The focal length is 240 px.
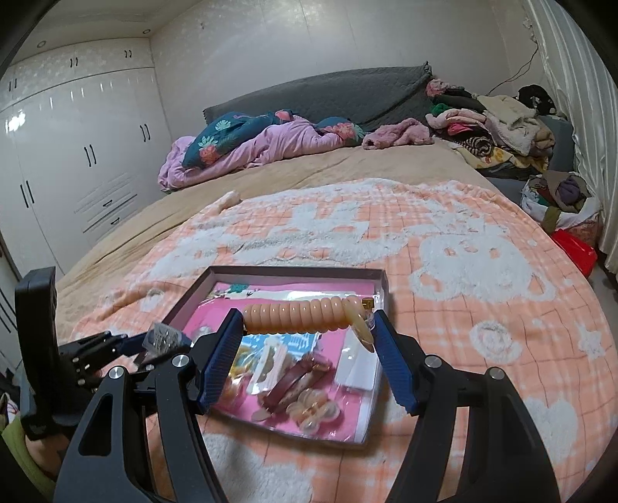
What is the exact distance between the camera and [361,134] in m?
1.340

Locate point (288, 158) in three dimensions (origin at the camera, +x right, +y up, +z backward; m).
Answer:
(-0.118, 0.609, -1.416)

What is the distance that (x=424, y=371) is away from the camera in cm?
6.7

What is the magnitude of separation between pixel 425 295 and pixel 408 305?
0.032 m

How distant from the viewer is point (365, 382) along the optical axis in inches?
8.09

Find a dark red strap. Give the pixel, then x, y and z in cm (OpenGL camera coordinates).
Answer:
[293, 379], at (-1.3, -12.0, -20.5)

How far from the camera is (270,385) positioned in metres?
0.209

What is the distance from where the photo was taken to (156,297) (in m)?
0.415

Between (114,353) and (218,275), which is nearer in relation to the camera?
(114,353)

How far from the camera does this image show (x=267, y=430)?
16.7 cm

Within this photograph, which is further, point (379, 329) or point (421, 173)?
point (421, 173)

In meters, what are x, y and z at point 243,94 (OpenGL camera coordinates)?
(-0.637, 1.606, -1.929)

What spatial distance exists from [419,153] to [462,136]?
0.498 metres

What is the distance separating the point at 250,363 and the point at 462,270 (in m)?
0.332

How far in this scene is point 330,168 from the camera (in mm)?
986

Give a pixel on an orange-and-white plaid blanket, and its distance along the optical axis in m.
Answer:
[483,271], 0.298 m

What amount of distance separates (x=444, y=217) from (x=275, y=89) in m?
2.005

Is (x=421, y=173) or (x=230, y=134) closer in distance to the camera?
(x=421, y=173)

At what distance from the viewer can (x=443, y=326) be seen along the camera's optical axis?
9.60 inches

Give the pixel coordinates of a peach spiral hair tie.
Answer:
[297,317]
